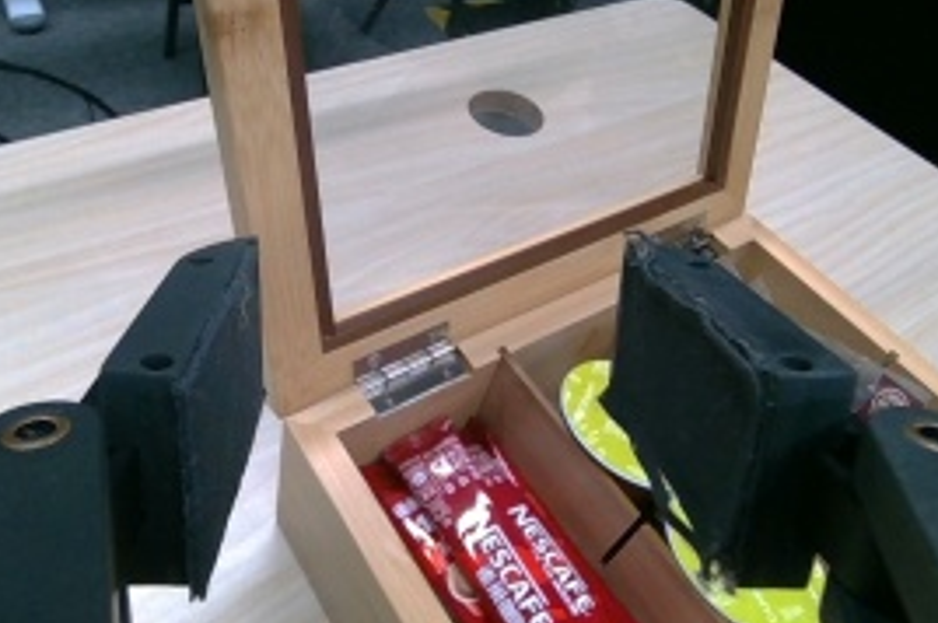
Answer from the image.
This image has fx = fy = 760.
[request] Hey, how wide's the hinge (centimetres)? Round it. Spell it out.
[reply] Two centimetres
